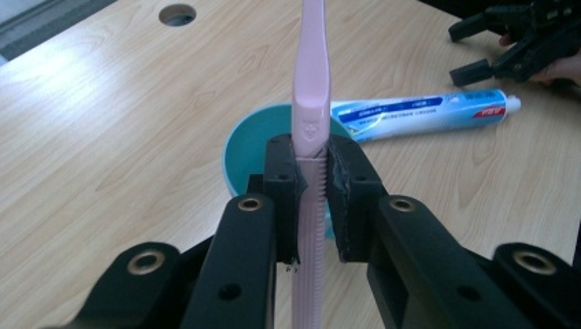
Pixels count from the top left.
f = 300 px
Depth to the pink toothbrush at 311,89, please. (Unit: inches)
approx. 3.5in
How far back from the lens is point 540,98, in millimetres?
approx. 364mm
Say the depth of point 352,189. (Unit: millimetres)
approx. 77mm
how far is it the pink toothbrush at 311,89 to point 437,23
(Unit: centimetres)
approx. 43.3cm
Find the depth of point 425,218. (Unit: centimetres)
approx. 6.9cm
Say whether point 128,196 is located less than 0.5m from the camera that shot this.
yes
